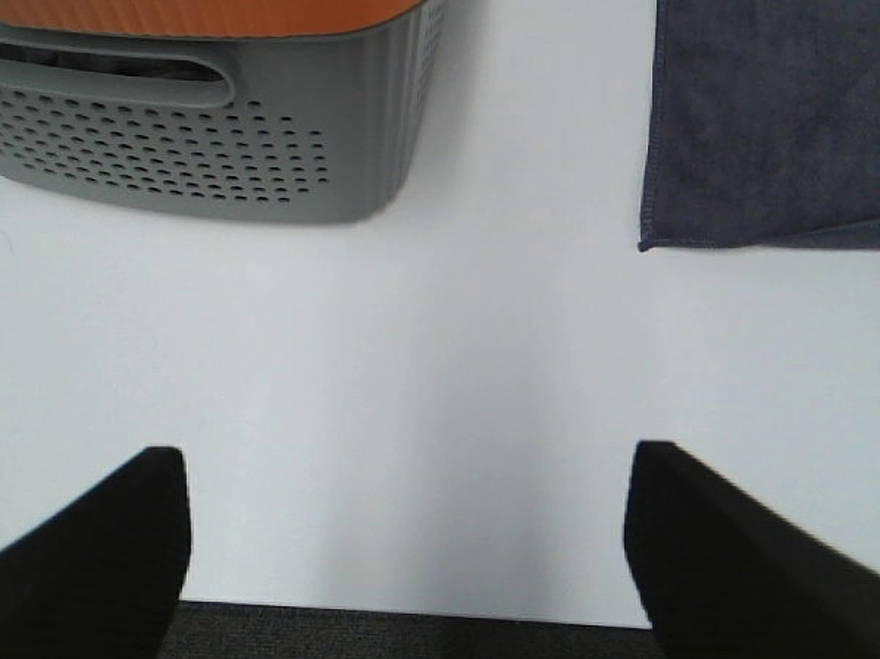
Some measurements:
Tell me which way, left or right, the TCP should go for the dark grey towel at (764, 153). Going by the photo, right.
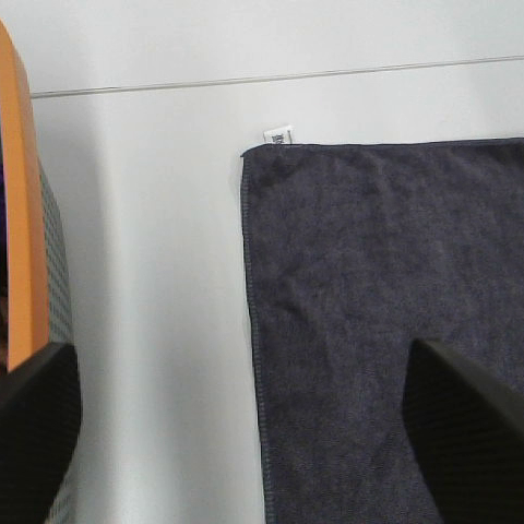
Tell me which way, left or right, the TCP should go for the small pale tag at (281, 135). Going by the photo, right.
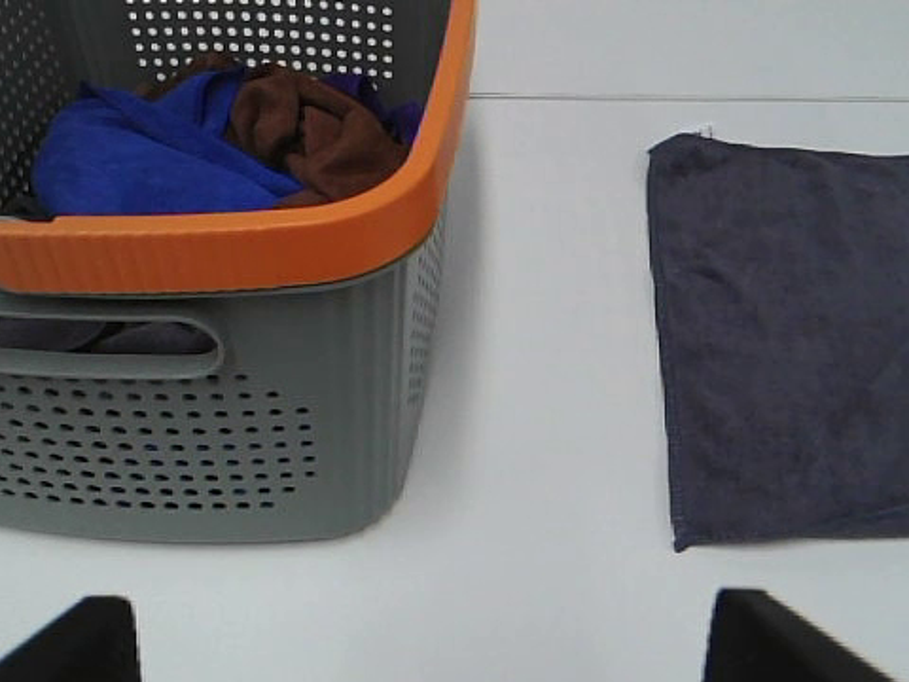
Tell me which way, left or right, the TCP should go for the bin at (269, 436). Going by the photo, left.
